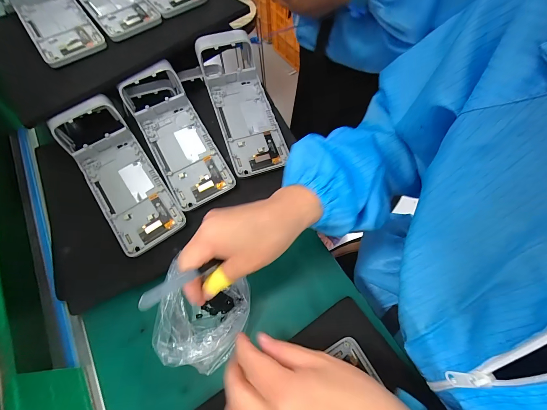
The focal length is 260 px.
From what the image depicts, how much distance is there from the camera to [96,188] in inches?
13.52

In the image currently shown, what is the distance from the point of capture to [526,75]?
5.69 inches

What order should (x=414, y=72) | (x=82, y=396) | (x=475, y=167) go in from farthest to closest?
(x=82, y=396) → (x=414, y=72) → (x=475, y=167)

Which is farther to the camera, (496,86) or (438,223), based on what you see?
(438,223)

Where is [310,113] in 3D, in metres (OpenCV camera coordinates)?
(0.105, -0.261, 0.751)

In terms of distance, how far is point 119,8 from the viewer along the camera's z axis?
397 millimetres

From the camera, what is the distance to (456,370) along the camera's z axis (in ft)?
0.627

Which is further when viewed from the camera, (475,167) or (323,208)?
(323,208)

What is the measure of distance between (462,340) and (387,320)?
0.191m

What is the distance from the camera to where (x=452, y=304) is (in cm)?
19.8

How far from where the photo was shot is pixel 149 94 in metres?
0.402

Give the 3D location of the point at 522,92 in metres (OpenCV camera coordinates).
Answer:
(0.139, -0.063, 0.147)

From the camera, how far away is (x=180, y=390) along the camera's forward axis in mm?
279

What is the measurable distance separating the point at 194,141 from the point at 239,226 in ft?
0.671

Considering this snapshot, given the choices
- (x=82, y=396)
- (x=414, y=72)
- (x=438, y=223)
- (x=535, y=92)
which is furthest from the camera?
(x=82, y=396)

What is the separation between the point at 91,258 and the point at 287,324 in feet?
0.837

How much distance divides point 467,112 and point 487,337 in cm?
14.4

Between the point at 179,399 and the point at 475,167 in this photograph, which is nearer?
the point at 475,167

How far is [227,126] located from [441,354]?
1.139 feet

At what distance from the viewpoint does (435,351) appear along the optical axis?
20.9 centimetres

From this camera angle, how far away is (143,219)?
33.1cm

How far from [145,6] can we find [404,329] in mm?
543

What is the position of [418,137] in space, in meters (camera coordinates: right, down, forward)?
(0.129, -0.060, 0.232)
